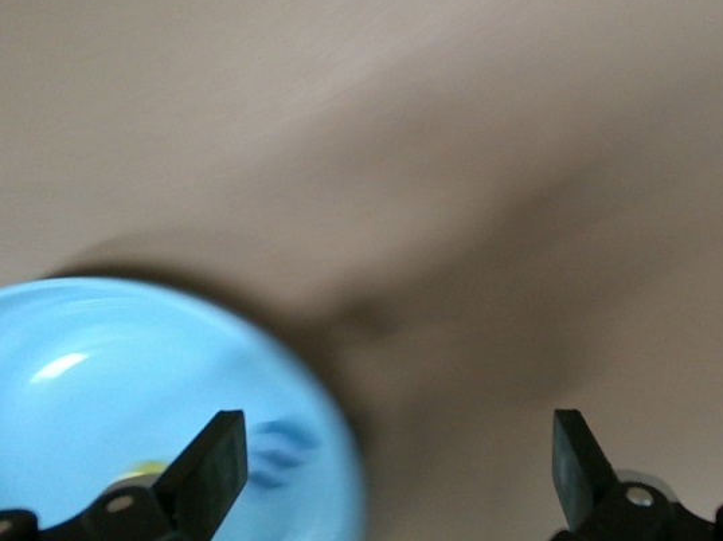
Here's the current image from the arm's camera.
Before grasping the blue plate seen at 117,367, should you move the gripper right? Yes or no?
No.
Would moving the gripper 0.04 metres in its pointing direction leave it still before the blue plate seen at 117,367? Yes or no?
Yes.
